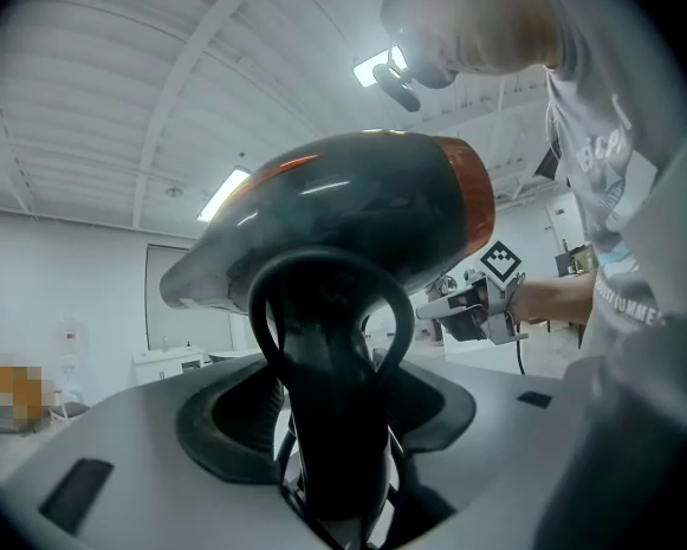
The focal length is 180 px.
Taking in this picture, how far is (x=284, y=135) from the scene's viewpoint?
1.368 meters

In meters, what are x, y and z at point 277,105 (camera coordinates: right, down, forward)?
(-0.525, -1.384, 1.045)

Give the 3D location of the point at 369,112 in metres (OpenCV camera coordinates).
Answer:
(0.267, -1.507, 1.296)

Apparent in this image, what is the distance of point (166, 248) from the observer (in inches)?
85.72

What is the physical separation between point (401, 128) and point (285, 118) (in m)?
1.199

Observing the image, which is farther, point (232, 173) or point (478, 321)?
point (232, 173)

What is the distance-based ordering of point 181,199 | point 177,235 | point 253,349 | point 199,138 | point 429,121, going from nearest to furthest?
1. point 199,138
2. point 429,121
3. point 181,199
4. point 177,235
5. point 253,349

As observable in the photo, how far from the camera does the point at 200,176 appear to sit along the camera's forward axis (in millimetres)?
1523

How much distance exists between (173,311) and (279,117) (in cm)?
308.9

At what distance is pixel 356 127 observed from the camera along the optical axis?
1.447 metres

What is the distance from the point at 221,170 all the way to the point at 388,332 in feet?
15.934

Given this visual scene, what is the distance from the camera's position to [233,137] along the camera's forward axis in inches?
47.81

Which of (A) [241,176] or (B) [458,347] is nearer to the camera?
(A) [241,176]

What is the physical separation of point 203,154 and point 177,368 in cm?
262.4

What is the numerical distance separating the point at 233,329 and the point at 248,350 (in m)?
0.503

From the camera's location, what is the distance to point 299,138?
1457 millimetres

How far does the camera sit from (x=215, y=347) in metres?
2.645

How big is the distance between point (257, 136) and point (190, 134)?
62.6cm

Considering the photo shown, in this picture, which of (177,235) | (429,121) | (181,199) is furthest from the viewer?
(177,235)

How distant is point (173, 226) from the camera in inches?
84.15

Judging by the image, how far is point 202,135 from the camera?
3.464ft

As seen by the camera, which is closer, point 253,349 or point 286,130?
point 286,130

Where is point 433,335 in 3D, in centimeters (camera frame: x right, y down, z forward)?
(188.9, 127.8, 349.7)
